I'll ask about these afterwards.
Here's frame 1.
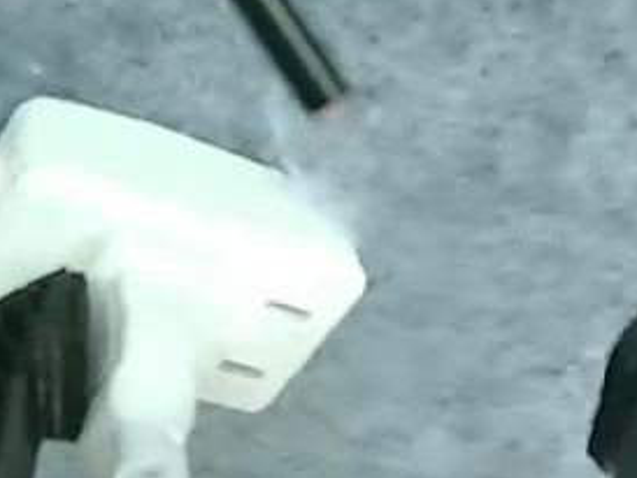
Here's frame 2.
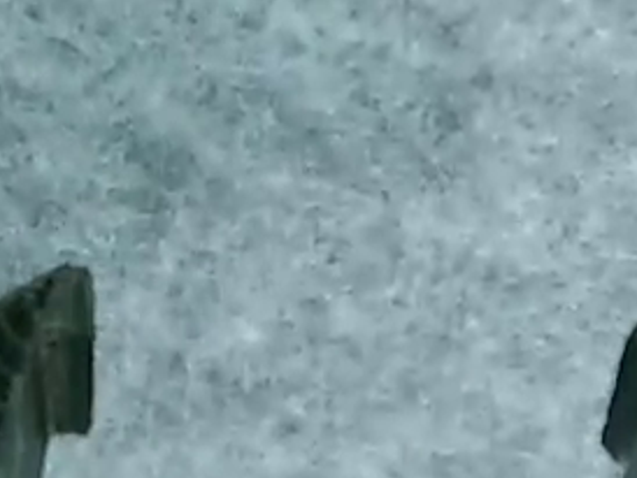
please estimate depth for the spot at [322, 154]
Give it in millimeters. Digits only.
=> 160
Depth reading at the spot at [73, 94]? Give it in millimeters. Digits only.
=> 154
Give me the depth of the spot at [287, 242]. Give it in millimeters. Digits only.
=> 161
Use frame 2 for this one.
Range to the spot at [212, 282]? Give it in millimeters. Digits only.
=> 161
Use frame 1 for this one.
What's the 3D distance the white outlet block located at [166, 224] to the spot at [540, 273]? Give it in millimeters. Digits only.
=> 70
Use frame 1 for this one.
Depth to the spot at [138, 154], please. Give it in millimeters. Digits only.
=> 148
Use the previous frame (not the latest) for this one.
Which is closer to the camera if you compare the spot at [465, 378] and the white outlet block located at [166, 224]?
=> white outlet block located at [166, 224]
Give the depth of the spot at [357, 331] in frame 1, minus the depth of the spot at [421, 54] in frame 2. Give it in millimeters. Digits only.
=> 28
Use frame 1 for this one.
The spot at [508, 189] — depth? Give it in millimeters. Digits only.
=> 170
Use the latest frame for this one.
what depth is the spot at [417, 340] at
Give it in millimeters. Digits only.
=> 166
